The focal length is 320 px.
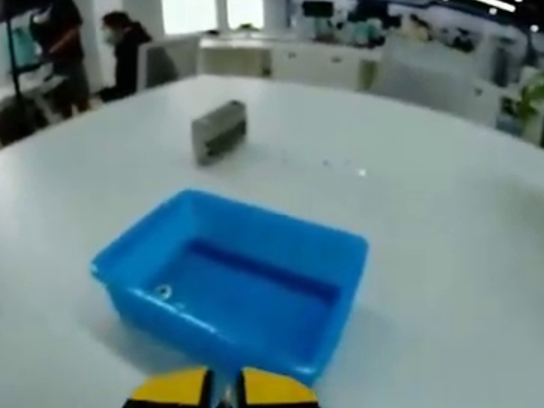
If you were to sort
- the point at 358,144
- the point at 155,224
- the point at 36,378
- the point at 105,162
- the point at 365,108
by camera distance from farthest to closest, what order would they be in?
the point at 365,108, the point at 358,144, the point at 105,162, the point at 155,224, the point at 36,378

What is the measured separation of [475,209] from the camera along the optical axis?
378 millimetres

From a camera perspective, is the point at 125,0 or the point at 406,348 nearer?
the point at 406,348

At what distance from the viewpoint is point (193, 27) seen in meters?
4.76

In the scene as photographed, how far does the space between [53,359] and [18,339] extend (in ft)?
0.14

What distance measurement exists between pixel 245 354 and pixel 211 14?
6081 millimetres

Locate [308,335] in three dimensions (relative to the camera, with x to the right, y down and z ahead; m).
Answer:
(0.029, 0.095, 0.217)

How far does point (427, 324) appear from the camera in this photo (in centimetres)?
22.4

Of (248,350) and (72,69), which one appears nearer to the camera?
(248,350)

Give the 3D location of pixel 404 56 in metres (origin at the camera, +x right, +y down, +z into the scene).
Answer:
(0.650, -0.688, 1.297)

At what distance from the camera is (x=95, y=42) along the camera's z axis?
3.37 metres

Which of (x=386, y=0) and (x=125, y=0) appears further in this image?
(x=386, y=0)

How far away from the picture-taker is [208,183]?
1.323 feet

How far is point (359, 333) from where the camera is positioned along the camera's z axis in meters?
0.22

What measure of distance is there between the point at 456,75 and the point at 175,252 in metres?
1.53

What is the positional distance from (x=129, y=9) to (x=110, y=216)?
3.93 meters

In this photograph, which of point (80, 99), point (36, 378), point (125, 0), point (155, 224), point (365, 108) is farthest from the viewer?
point (125, 0)

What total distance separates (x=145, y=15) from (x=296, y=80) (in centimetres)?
236.0

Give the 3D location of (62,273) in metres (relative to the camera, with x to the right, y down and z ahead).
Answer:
(-0.195, 0.067, 0.248)

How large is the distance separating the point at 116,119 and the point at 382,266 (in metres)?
0.65

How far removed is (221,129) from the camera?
1.469 feet

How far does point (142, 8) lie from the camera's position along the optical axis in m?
3.21

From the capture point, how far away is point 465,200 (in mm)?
396
